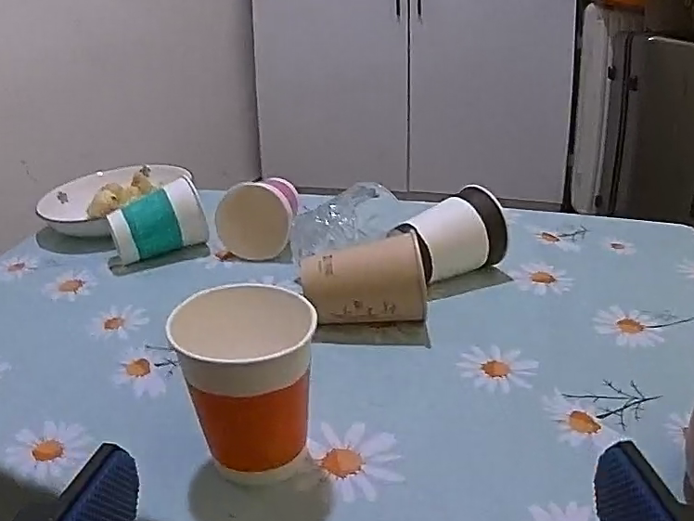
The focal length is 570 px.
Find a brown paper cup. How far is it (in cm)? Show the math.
Position in the image: (366, 282)
Edges: (302, 283), (424, 276)
Apparent size = √((424 - 302)² + (283 - 276)²) = 122 px
True size ≈ 8.7 cm
Distance = focal length × true size / apparent size = 570 × 8.7 / 122 = 40.6 cm
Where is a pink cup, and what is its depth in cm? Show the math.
Position in the image: (253, 219)
Edges: (257, 181), (257, 260)
Apparent size = 260 - 181 = 79 px
True size ≈ 7.6 cm
Distance = focal length × true size / apparent size = 570 × 7.6 / 79 = 54.8 cm
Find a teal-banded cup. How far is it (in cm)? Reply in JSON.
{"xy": [165, 219], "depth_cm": 52.9}
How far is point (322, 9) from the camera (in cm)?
160.8
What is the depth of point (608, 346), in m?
0.40
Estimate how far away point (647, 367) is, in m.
0.37
